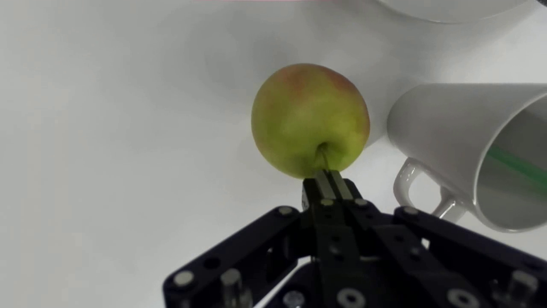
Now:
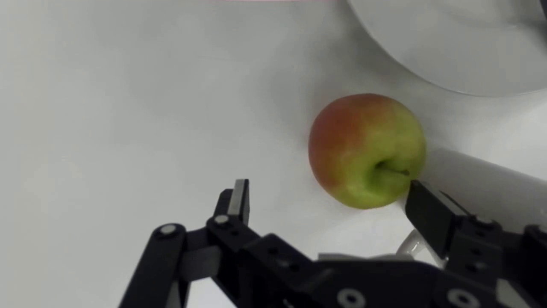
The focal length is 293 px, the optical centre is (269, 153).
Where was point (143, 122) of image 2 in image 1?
[149, 85]
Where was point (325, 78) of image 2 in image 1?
[313, 25]
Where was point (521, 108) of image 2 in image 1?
[490, 39]
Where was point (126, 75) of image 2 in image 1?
[129, 40]
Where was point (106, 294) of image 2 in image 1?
[129, 262]
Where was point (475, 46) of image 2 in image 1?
out of view
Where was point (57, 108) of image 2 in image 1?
[67, 78]
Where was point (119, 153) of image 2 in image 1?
[130, 117]
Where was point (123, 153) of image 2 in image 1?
[134, 117]
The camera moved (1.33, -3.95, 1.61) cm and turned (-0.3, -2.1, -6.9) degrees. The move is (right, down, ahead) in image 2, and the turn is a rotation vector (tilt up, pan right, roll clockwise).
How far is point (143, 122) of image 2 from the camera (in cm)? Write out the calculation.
In image 1: (149, 85)
Lens distortion: small
Corrected for the turn = (149, 85) rotated by (0.3, 2.1, 6.9) degrees = (170, 71)
Shift in y = 71 - 122 = -51 px
Pixels from centre = 71 - 153 = -82 px
Depth = (focal length * move down - pixels from centre * move ahead) / shift = (293 * (-3.95) - (-82) * 1.61) / (-51) = (-1157.35 - (-132.02)) / (-51) = -1025.33 / (-51) = 20.1 cm
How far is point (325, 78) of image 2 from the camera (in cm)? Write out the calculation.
In image 1: (313, 25)
Lens distortion: small
Corrected for the turn = (313, 25) rotated by (0.3, 2.1, 6.9) degrees = (339, 29)
Shift in y = 29 - 78 = -49 px
Pixels from centre = 29 - 153 = -124 px
Depth = (focal length * move down - pixels from centre * move ahead) / shift = (293 * (-3.95) - (-124) * 1.61) / (-49) = (-1157.35 - (-199.64)) / (-49) = -957.71 / (-49) = 19.5 cm
